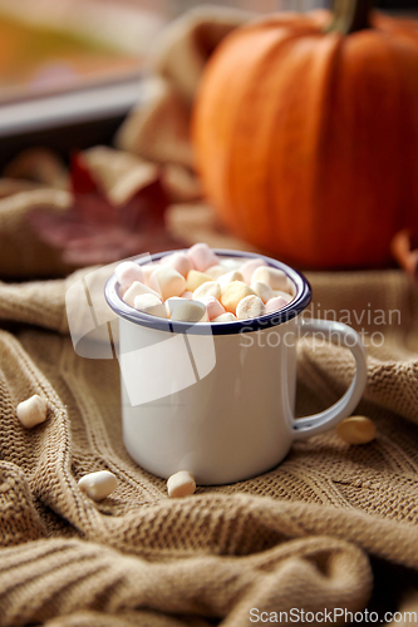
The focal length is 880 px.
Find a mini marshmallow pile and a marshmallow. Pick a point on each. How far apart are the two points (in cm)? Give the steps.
Mini marshmallow pile: at (203, 287), depth ≈ 37.7 cm
Marshmallow: at (98, 484), depth ≈ 37.0 cm
Difference across the image ≈ 9.4 cm
Depth difference = 37.7 - 37.0 = 0.7 cm
Total distance = √(difference across the image² + depth difference²) = √(9.4² + 0.7²) = 9.4 cm
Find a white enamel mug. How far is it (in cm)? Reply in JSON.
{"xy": [221, 388], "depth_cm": 36.8}
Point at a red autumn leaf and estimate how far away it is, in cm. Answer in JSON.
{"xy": [106, 222], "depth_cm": 55.6}
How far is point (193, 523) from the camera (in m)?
0.345
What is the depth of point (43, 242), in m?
0.543
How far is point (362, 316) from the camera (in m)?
0.513
